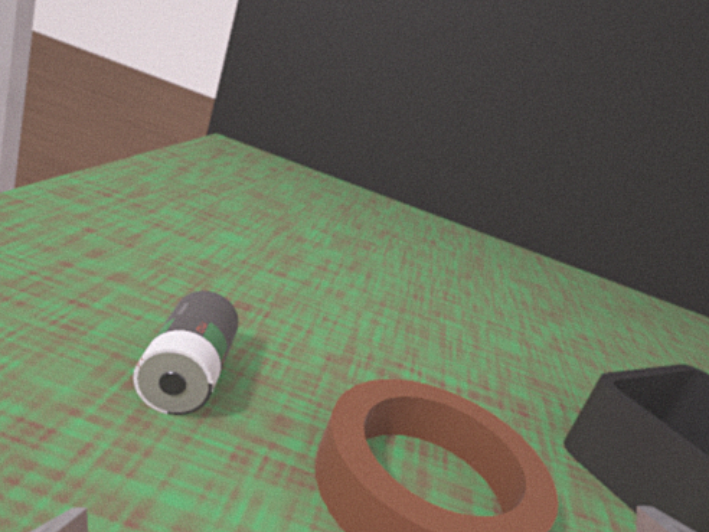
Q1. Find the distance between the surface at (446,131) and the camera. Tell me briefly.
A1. The surface at (446,131) sits 73.5cm from the camera.

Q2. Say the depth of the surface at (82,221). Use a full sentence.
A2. Along the camera's viewing axis, the surface at (82,221) is 41.3cm out.

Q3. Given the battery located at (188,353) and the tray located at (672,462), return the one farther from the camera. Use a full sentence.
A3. Of the battery located at (188,353) and the tray located at (672,462), the camera is farther from the tray.

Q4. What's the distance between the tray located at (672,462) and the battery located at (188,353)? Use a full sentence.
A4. The 3D distance between the tray located at (672,462) and the battery located at (188,353) comes to 23.9cm.

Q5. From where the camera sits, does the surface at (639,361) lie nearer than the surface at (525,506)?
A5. no

